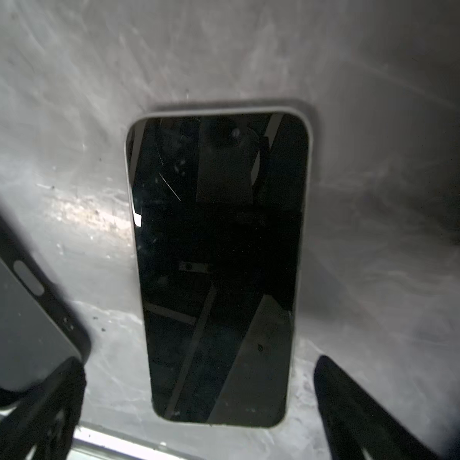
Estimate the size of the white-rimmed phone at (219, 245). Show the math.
Physical size ~ 15.2 cm
Edge pixels: (219, 105), (219, 424)
Size in pixels = 424 - 105 = 319 px
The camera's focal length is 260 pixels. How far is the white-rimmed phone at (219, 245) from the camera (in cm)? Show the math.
Distance from the camera = focal length * physical size / size in pixels = 260 * 15.2 / 319 = 12.4 cm
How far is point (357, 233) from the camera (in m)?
0.108
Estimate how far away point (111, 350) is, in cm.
13.5
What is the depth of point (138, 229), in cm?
11.3
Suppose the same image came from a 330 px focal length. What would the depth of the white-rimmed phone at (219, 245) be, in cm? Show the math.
Distance from the camera = focal length * physical size / size in pixels = 330 * 15.2 / 319 = 15.7 cm
